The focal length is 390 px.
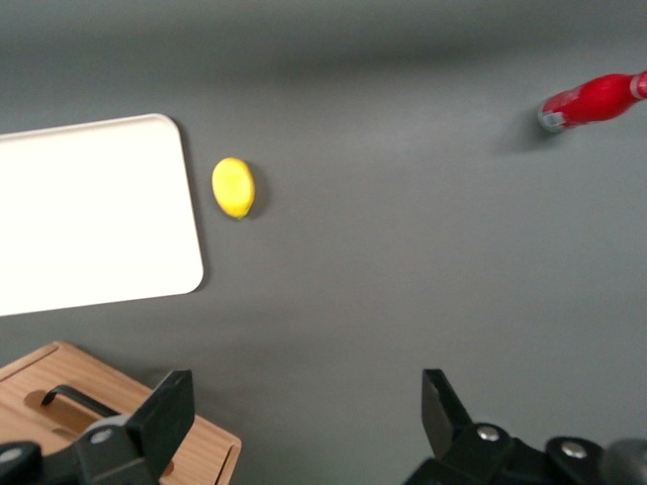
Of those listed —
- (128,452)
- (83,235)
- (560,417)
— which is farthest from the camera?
(560,417)

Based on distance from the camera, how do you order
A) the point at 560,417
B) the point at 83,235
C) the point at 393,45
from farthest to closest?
the point at 560,417
the point at 83,235
the point at 393,45

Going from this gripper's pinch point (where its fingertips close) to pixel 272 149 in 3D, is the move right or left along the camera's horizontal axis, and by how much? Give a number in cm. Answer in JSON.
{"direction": "left", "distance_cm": 7.3}

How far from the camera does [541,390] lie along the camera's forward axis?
631mm

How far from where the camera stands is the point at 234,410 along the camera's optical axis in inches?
25.08

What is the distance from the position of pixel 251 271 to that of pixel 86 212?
26.6cm

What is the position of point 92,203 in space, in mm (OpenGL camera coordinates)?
(-358, 60, -587)

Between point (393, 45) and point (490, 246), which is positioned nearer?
point (393, 45)

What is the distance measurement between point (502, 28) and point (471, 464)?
62.9 cm

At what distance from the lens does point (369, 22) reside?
553 millimetres

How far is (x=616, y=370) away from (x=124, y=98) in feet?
2.872

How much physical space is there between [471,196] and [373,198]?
0.148 meters

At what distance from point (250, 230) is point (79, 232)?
26.3 centimetres

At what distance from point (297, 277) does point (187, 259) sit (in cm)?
17.2

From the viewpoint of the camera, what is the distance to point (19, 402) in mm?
484

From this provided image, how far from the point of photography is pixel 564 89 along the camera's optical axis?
0.565 m

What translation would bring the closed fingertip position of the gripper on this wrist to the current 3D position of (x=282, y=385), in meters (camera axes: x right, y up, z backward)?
(-0.065, -0.178, -0.476)

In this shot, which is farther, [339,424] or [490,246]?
[339,424]

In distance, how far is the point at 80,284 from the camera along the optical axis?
60.5 centimetres

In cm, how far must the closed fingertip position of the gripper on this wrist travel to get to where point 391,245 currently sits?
45.8

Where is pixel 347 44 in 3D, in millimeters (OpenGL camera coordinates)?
(27, 285, -557)

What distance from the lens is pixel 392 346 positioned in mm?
621

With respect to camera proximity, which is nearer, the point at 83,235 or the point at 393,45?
the point at 393,45

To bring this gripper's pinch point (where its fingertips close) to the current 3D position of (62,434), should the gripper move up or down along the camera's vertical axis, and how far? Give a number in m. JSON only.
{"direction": "down", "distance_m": 0.182}

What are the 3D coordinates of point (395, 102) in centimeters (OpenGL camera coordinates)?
(9.9, 20.5, -56.8)

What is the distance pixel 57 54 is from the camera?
55.9 cm

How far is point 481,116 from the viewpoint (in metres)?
0.571
